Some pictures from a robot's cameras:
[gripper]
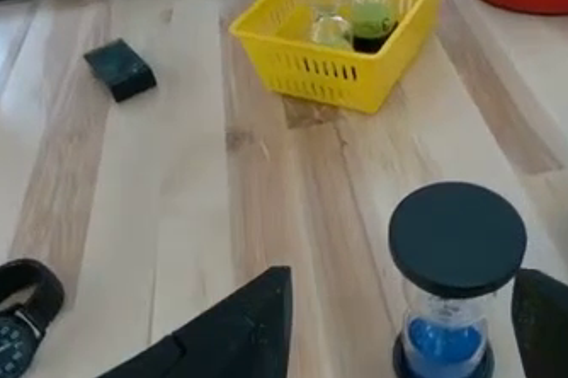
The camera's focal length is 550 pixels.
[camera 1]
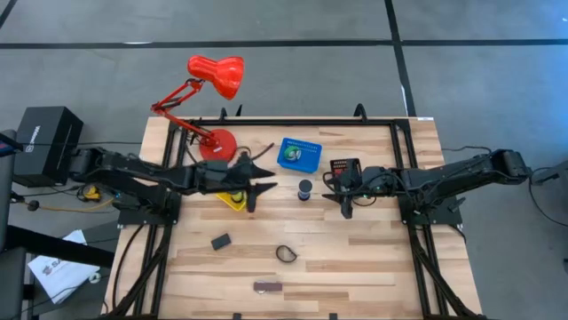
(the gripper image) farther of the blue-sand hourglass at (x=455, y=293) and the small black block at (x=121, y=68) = small black block
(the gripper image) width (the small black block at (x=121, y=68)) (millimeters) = 36
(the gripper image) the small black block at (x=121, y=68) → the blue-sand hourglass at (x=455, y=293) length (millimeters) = 350
